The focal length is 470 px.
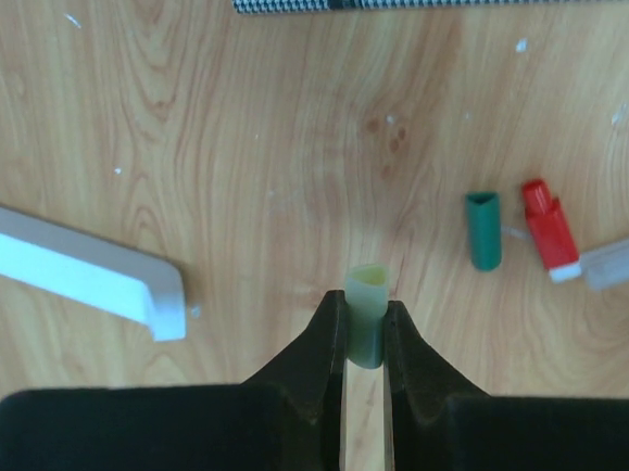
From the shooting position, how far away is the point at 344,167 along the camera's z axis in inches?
7.52

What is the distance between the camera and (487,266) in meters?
0.179

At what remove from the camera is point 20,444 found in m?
0.034

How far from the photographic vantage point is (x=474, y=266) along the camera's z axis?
7.23 inches

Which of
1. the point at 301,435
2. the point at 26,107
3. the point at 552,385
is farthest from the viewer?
the point at 26,107

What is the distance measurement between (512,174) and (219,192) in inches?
4.98

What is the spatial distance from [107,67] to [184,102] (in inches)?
1.43

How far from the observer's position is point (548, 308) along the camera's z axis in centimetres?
18.9

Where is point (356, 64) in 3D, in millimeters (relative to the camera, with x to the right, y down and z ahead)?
(16, -62, 169)

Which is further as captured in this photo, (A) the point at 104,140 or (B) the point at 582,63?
(A) the point at 104,140

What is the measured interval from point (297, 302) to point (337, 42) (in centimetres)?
12.4

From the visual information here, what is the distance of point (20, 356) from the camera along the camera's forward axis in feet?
1.153

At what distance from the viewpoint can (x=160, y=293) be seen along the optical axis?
23.3cm

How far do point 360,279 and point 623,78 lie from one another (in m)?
0.108

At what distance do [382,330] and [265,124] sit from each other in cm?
10.9

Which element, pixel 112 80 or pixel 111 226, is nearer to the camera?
pixel 112 80

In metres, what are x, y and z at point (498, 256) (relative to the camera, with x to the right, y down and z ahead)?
(0.073, 0.008, 0.179)

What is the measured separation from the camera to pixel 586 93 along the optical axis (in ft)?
0.480

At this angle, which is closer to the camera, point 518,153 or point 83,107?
point 518,153

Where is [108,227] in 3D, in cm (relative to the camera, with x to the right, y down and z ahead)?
(-10.5, -0.4, 25.5)

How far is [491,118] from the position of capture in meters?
0.161

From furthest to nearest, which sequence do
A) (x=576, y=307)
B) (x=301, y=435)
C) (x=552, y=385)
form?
(x=552, y=385)
(x=576, y=307)
(x=301, y=435)

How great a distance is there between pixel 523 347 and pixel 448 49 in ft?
0.438
